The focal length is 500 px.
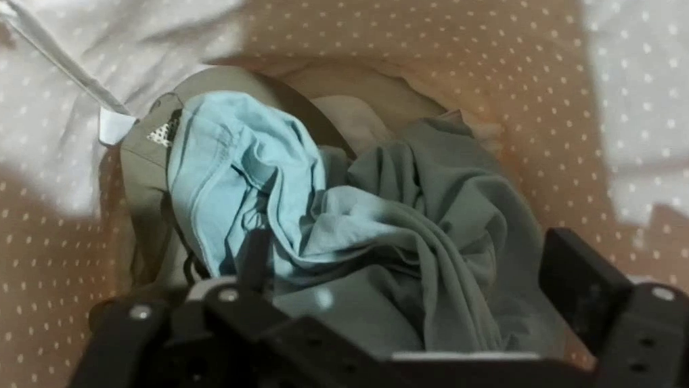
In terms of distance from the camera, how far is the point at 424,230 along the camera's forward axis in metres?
0.25

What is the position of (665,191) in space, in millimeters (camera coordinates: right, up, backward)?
(153, 1, -246)

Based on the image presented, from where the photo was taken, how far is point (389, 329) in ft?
0.79

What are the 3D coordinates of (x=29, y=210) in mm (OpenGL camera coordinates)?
(-173, -9, -263)

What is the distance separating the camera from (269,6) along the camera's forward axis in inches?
13.09

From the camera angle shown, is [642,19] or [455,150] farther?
[455,150]

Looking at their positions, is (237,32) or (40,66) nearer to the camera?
(40,66)

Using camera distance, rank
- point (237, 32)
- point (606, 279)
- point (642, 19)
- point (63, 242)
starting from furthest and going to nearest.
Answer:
point (237, 32)
point (63, 242)
point (642, 19)
point (606, 279)

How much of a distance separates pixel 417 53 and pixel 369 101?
2.15 inches

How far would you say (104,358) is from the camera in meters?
0.09

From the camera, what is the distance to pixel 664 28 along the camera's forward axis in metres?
0.23

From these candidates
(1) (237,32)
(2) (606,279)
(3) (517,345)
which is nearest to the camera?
(2) (606,279)

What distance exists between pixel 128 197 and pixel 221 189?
2.39 inches

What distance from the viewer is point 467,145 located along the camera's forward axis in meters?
0.35

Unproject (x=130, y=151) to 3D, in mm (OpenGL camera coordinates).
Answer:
(-123, 24, -278)

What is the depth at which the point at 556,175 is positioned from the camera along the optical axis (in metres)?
0.32

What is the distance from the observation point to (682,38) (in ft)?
0.74

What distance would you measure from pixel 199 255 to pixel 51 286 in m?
0.10

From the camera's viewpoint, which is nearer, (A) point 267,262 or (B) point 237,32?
(A) point 267,262

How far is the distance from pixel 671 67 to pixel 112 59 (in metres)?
0.29

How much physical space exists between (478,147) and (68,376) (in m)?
0.31

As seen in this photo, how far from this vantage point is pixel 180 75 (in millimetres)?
371

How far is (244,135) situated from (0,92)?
116mm
